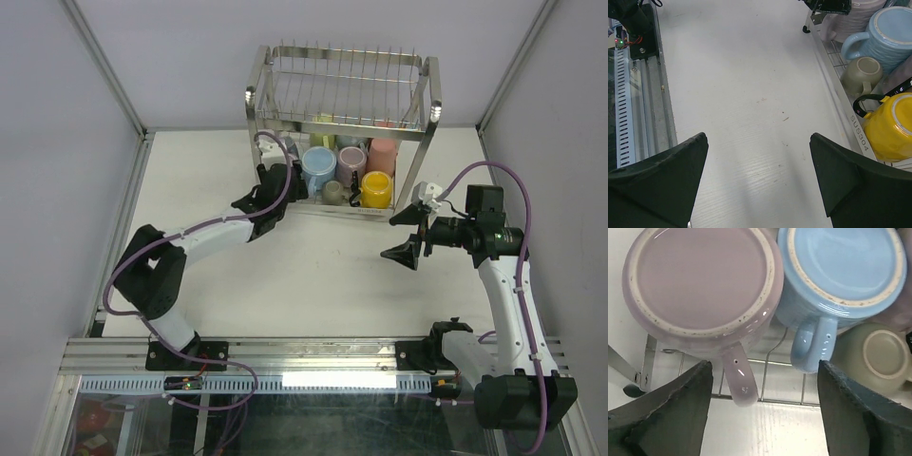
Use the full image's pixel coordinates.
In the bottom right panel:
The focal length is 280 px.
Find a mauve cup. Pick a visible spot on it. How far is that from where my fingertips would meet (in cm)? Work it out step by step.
Where the fingertips would meet: at (766, 366), depth ≈ 14.9 cm
Mauve cup: at (703, 272), depth ≈ 17.0 cm
Forward = object depth - fingertip depth = 17.0 - 14.9 = 2.1 cm
Right of the fingertips ≈ -3.8 cm
Down from the fingertips ≈ -5.4 cm
Straight-line distance = sqrt(forward^2 + right^2 + down^2) = sqrt(2.1^2 + (-3.8)^2 + (-5.4)^2) = 6.9 cm
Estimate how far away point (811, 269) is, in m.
0.189
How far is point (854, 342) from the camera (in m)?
0.224
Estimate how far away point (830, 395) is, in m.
0.119
